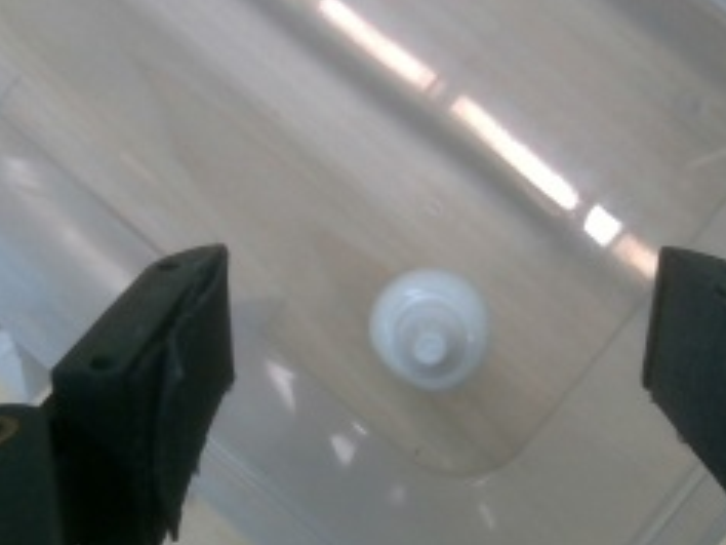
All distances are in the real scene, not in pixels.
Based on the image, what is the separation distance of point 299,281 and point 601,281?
99mm

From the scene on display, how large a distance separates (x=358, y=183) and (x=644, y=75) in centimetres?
10.1

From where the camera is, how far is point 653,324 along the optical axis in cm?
10.7

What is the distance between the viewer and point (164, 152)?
0.748ft

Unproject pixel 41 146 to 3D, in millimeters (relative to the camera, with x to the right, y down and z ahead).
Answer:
(-111, -44, 231)

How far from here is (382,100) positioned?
0.222 metres

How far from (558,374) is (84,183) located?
17.2cm

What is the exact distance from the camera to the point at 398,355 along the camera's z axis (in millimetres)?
222

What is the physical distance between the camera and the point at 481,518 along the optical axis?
0.221 meters

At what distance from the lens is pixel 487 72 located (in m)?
0.219

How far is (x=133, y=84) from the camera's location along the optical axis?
9.00 inches

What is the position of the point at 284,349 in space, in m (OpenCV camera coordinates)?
(-0.026, 0.025, 0.225)

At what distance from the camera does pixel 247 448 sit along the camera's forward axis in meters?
0.226

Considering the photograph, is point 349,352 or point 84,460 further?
point 349,352

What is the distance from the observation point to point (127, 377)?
0.069m

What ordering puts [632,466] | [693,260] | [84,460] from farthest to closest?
[632,466] > [693,260] > [84,460]

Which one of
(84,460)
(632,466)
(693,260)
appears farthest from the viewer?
(632,466)

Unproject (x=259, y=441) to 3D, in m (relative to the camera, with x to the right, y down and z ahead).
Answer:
(-0.034, 0.056, 0.226)

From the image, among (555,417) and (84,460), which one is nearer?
(84,460)

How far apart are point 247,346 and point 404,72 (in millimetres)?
106

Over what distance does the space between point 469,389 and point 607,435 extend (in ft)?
0.155

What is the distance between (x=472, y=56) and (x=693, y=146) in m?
0.078
